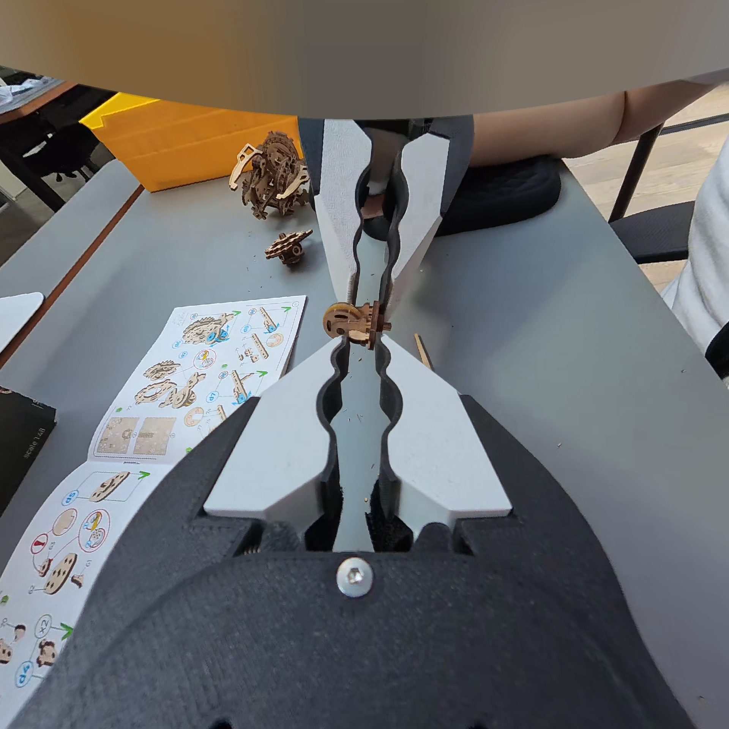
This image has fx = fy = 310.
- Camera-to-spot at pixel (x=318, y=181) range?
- 0.15 m
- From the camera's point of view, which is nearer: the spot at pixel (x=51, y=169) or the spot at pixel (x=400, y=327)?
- the spot at pixel (x=400, y=327)
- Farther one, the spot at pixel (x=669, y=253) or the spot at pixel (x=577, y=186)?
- the spot at pixel (x=669, y=253)
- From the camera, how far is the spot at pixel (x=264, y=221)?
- 0.37 m
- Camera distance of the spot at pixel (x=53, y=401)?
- 0.27 m
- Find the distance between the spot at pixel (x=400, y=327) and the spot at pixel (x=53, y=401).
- 0.31 m
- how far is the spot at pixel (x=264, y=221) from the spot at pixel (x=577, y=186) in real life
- 0.33 m
